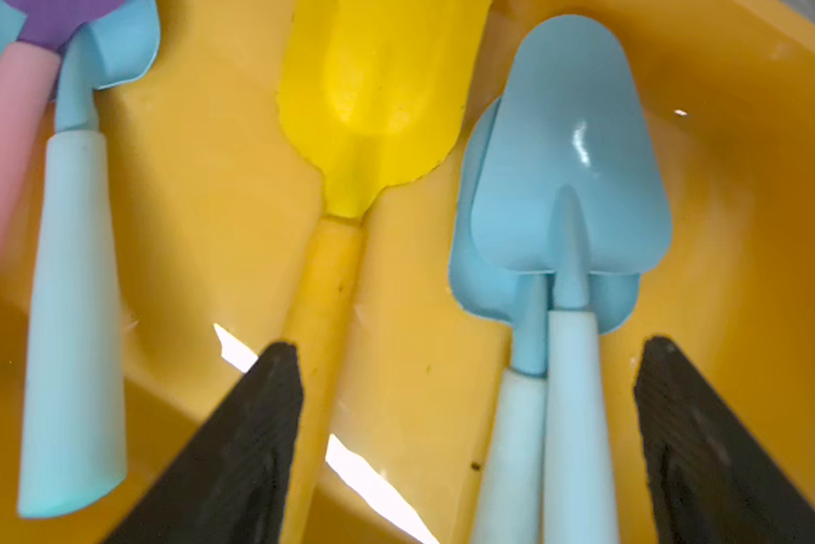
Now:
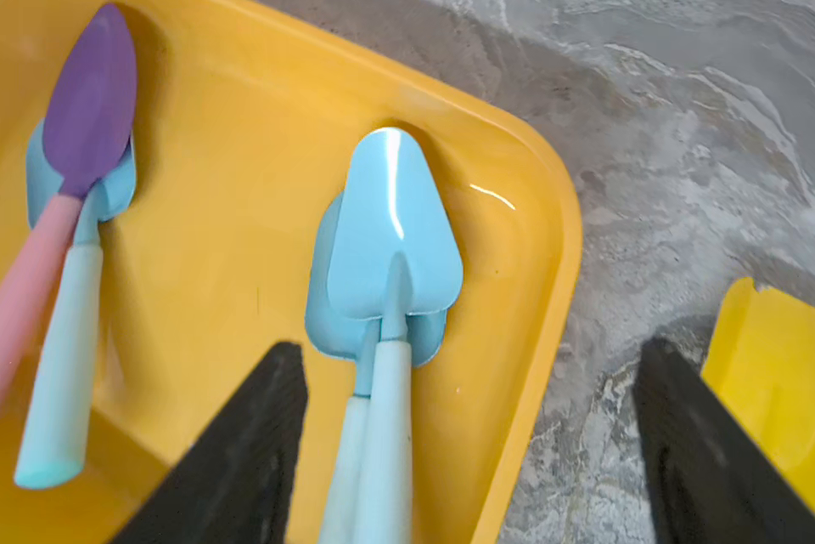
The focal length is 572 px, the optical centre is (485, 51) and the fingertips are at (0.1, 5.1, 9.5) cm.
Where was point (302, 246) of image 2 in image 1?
[424, 157]
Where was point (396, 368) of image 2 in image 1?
[588, 346]
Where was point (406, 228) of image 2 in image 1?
[596, 158]
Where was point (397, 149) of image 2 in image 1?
[592, 47]
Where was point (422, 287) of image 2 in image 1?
[606, 239]
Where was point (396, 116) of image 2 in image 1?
[588, 1]
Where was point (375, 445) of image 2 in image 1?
[572, 443]
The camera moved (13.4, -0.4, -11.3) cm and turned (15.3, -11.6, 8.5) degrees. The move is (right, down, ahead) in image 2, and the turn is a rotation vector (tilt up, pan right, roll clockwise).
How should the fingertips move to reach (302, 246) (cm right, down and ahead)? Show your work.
Same point in image 1: (424, 157)
Lens distortion: small
With the camera's turn undone = (424, 157) rotated by (-15.3, 11.6, -8.5) degrees = (570, 328)
Shift in x = 570 - 302 = 268 px
Pixels from centre = 570 - 485 = 85 px
Depth = (focal length · move right - pixels from centre · move ahead) / shift = (572 · 13.4 - 85 · (-11.3)) / 268 = (7664.8 - (-960.5)) / 268 = 8625.3 / 268 = 32.2 cm
Right of the camera ≈ -10.3 cm
Down from the camera ≈ 10.2 cm
Offset = (right, down, depth) - fingertips = (-10.3, 10.2, 32.2) - (0.1, 5.1, 9.5) = (-10.4, 5.1, 22.7) cm
Is that point where the fingertips would close? no
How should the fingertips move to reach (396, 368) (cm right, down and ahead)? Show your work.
Same point in image 1: (588, 346)
Lens distortion: small
With the camera's turn undone = (588, 346) rotated by (-15.3, 11.6, -8.5) degrees = (822, 576)
Shift in x = 822 - 396 = 426 px
Pixels from centre = 822 - 485 = 337 px
Depth = (focal length · move right - pixels from centre · move ahead) / shift = (572 · 13.4 - 337 · (-11.3)) / 426 = (7664.8 - (-3808.1)) / 426 = 11472.9 / 426 = 26.9 cm
Right of the camera ≈ -4.2 cm
Down from the camera ≈ 13.8 cm
Offset = (right, down, depth) - fingertips = (-4.2, 13.8, 26.9) - (0.1, 5.1, 9.5) = (-4.3, 8.7, 17.4) cm
Is that point where the fingertips would close? no
